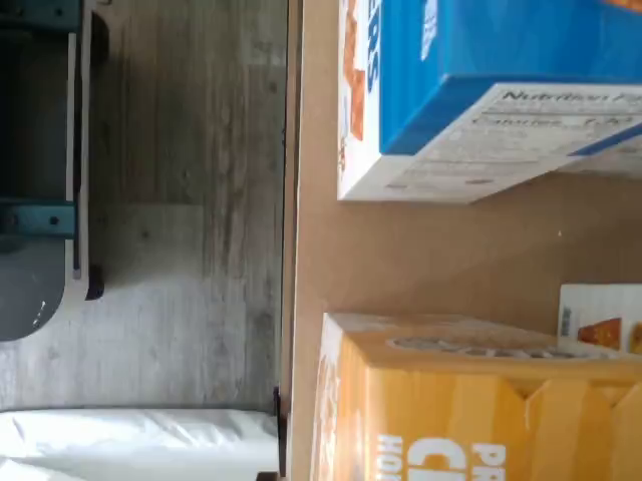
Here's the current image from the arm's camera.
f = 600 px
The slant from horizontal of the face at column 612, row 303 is 89 degrees.
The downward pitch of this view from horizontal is 85 degrees.
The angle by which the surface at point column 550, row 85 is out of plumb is 0 degrees.
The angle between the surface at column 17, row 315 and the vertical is 88 degrees.
